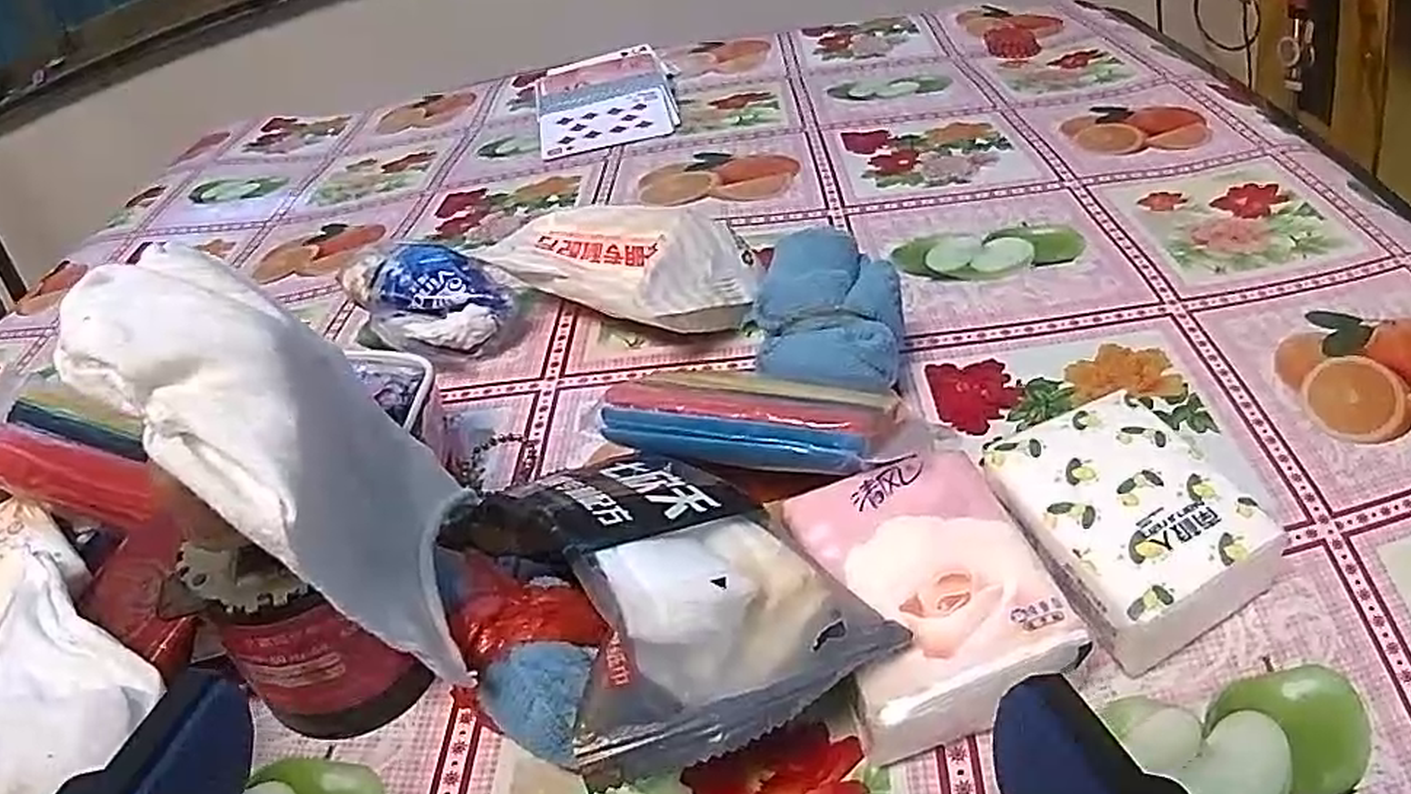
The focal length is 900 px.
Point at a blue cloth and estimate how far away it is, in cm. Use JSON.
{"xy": [824, 299], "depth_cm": 29.0}
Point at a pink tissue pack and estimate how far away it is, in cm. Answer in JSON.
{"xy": [922, 542], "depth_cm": 20.9}
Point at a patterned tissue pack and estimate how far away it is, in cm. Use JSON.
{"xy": [1156, 535], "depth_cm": 18.9}
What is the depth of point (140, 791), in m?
0.078
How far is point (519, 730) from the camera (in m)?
0.198
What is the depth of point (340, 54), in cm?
140.8
